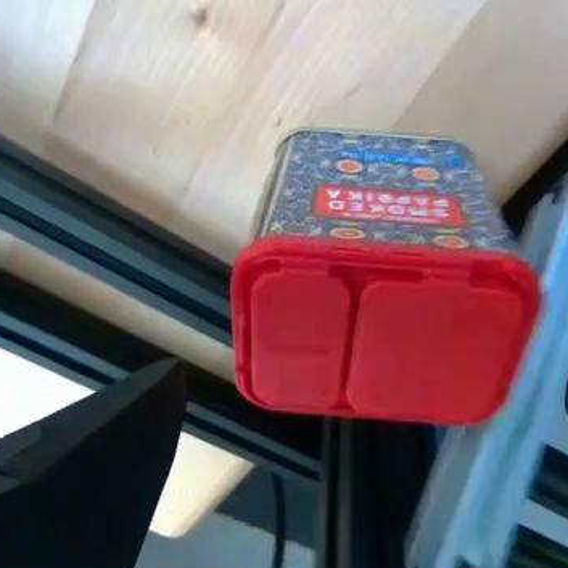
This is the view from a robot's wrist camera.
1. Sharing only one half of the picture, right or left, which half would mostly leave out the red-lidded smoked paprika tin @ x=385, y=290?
left
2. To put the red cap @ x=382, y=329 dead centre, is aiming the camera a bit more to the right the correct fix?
yes
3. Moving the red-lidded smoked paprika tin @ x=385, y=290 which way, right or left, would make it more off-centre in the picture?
right
